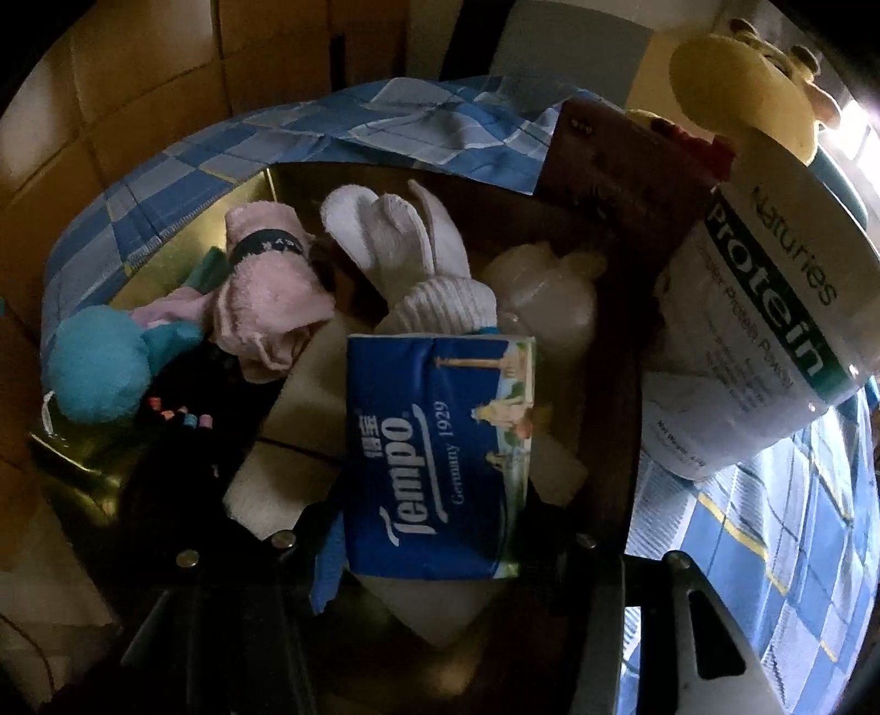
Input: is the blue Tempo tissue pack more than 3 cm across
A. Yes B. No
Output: A
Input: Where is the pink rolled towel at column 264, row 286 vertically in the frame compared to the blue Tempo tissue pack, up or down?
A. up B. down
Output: A
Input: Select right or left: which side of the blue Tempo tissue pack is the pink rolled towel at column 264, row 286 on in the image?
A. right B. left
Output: B
